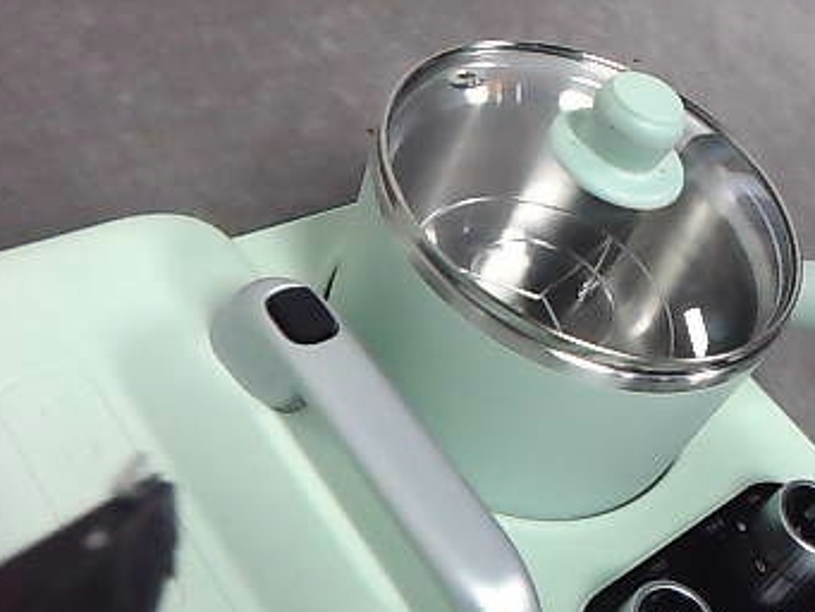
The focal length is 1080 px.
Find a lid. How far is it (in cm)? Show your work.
Position in the image: (570, 202)
Endpoints: (378, 139), (796, 291)
Size in pixels = sqrt((796 - 378)**2 + (291 - 139)**2) = 445 px
True size ~ 15.3 cm
Distance from the camera = focal length * true size / size in pixels = 1080 * 15.3 / 445 = 37.1 cm
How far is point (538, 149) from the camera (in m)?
0.394
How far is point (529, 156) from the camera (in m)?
0.390
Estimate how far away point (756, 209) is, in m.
0.414
